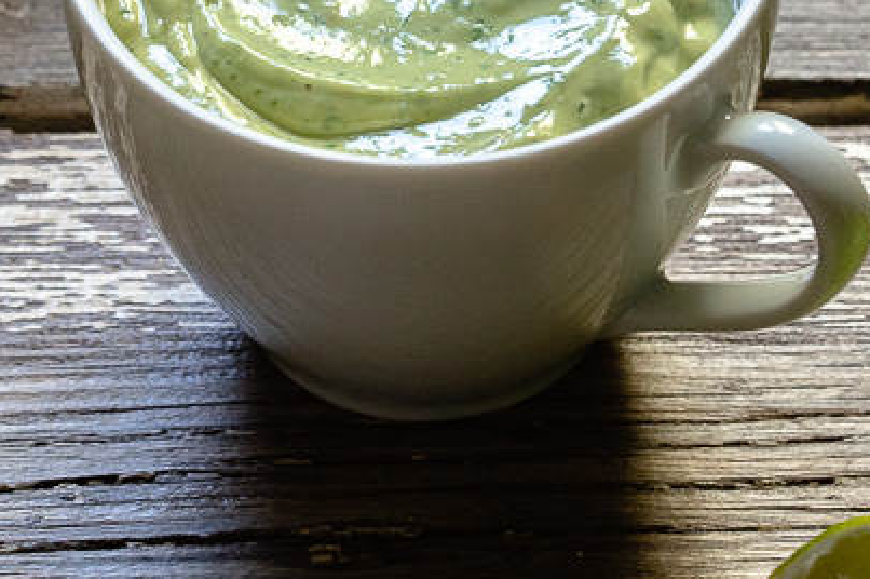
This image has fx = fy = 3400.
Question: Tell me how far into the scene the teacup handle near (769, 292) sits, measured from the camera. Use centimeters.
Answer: 42.6 cm, roughly.

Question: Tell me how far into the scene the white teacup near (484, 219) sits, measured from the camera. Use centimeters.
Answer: 39.8 cm, roughly.

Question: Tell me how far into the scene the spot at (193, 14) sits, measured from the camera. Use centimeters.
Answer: 42.7 cm, roughly.

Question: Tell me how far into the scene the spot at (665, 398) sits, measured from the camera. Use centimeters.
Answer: 45.5 cm, roughly.

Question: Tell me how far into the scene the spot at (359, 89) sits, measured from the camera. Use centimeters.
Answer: 41.6 cm, roughly.

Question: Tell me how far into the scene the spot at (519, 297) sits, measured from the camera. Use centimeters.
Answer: 41.3 cm, roughly.

